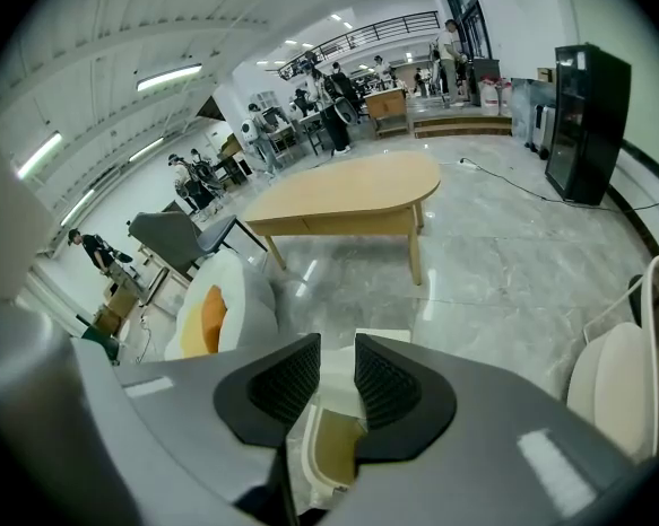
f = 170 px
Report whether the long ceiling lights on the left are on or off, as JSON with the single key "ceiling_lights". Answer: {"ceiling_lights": "on"}
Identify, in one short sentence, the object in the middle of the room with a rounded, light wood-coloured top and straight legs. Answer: It is a wooden table.
Depth to pixel (400,196), please. Report lengths in cm. Format: JSON Answer: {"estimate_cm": 45.3}
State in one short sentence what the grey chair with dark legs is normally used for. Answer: It is normally used for sitting on.
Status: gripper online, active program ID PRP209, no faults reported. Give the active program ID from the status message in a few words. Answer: PRP209
I'd like the distance from the camera to pixel (469,296). Report lengths in cm. Format: JSON Answer: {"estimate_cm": 59.1}
Which one is more in the foreground, pixel (311,250) or the wooden table at (347,201)? Format: JSON Answer: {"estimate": "wooden table at (347,201)"}
What is the distance between the camera and the spot at (399,334) in cm? Format: JSON Answer: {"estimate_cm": 28.8}
